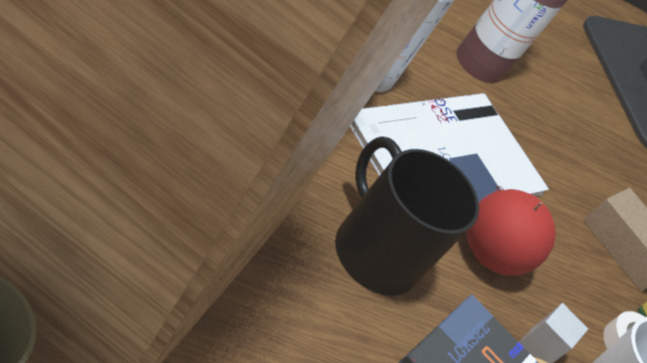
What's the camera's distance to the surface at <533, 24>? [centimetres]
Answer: 98.0 centimeters
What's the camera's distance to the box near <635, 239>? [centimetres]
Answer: 93.2 centimeters
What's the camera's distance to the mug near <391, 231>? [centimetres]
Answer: 74.3 centimeters
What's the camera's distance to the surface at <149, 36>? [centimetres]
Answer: 44.4 centimeters
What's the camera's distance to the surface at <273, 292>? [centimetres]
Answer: 74.7 centimeters
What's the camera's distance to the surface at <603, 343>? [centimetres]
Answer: 87.6 centimeters
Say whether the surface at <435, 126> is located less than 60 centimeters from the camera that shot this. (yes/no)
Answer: no
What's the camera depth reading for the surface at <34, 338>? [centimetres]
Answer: 55.1 centimeters
